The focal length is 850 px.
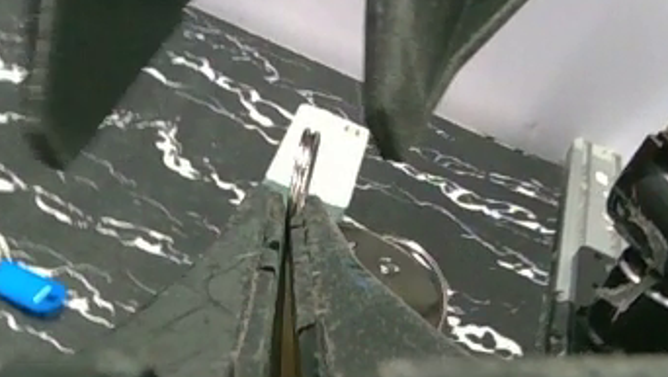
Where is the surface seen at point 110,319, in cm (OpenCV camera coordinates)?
(-11.7, 6.8, 44.6)

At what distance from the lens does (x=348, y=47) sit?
2.642 feet

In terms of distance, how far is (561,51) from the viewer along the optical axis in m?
0.779

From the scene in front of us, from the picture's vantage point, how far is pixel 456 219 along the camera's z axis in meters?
0.642

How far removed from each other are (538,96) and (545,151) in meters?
0.059

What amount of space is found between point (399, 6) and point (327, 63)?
0.677 metres

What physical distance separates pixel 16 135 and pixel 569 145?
0.516 meters

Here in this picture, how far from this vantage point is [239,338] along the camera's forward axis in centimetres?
8.3

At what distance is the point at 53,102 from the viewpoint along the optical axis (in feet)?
0.537

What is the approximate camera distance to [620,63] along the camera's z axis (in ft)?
2.531

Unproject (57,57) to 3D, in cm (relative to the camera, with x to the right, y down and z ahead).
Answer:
(-5.5, -2.6, 16.4)

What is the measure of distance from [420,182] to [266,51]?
20.4 cm

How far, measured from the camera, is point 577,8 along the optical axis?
29.74 inches

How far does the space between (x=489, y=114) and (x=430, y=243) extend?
259 millimetres

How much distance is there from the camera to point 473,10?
168 millimetres

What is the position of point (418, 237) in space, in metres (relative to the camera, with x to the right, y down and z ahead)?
(0.059, 0.033, 0.606)

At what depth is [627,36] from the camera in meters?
0.757

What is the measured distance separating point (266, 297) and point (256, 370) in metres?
0.020
